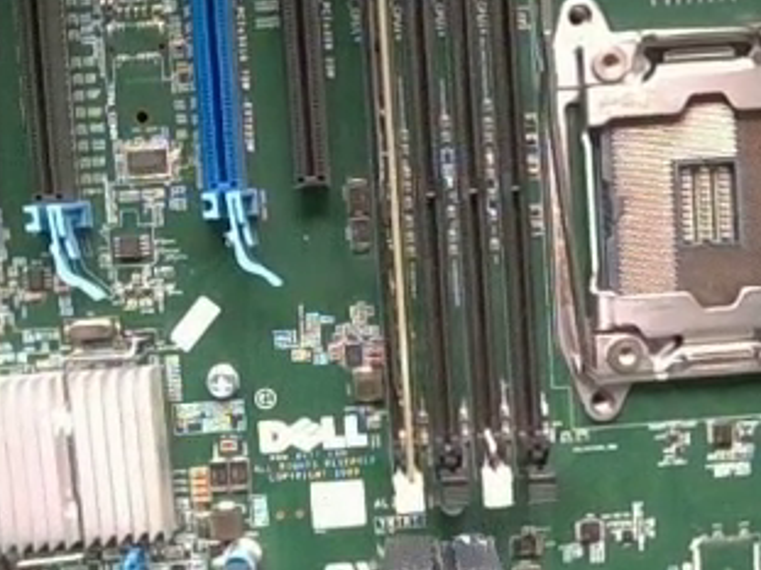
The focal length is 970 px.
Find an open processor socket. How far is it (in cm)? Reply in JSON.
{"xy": [708, 201], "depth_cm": 23.4}
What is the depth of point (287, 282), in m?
0.236
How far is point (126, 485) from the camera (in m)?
0.230
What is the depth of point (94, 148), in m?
0.234
